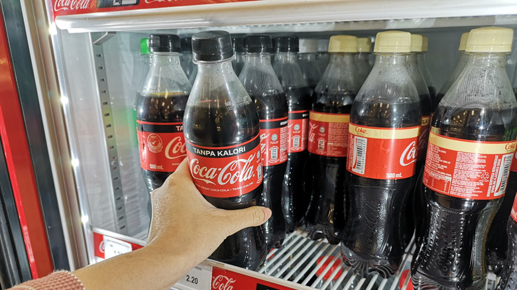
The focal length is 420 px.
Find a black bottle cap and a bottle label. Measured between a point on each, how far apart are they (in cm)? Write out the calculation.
Black bottle cap: at (212, 46), depth ≈ 31.5 cm
Bottle label: at (467, 167), depth ≈ 31.1 cm
Offset across the image ≈ 21.2 cm
Depth offset = 31.5 - 31.1 = 0.4 cm
Total distance = √(offset across the image² + depth offset²) = √(21.2² + 0.4²) = 21.2 cm
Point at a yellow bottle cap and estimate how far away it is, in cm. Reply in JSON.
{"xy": [490, 40], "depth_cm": 29.3}
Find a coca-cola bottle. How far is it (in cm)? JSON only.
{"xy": [380, 160], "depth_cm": 35.4}
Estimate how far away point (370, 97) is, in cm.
36.9
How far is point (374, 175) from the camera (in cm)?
36.1
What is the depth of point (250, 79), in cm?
41.4
